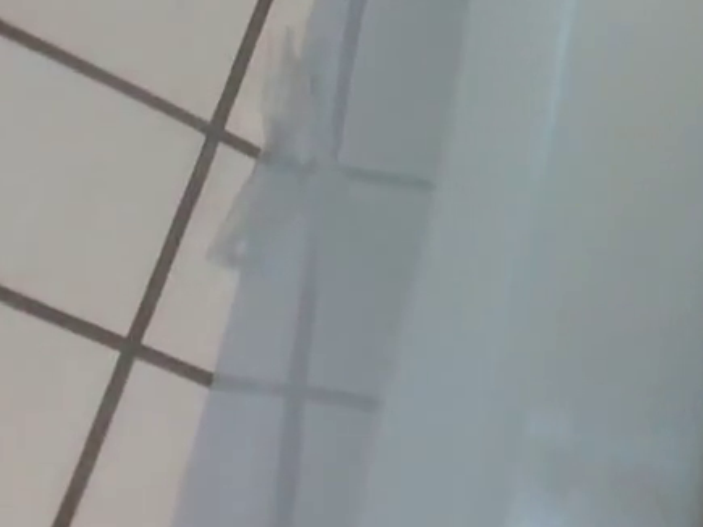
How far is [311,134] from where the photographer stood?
0.25m

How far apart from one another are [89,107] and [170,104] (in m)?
0.01

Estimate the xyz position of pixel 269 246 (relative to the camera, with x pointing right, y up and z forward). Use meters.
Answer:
(-0.013, 0.003, 0.242)

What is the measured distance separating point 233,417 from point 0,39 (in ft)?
0.23

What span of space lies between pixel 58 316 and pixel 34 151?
0.03m

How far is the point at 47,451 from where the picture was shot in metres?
0.22

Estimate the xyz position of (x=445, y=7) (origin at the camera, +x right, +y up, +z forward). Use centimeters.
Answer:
(1.5, 4.2, 24.0)

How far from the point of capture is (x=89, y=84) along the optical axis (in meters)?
0.24

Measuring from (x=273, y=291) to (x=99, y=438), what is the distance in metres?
0.04

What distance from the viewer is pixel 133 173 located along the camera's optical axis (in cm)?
23.7

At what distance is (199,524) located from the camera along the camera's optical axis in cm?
22.8

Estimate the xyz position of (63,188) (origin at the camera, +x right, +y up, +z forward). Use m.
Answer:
(-0.044, 0.012, 0.231)

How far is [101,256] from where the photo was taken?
0.23 m

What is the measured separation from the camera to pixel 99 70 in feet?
0.78

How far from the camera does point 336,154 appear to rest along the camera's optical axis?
0.798ft

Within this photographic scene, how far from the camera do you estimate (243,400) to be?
0.23 meters

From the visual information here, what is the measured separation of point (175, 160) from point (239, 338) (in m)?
0.03
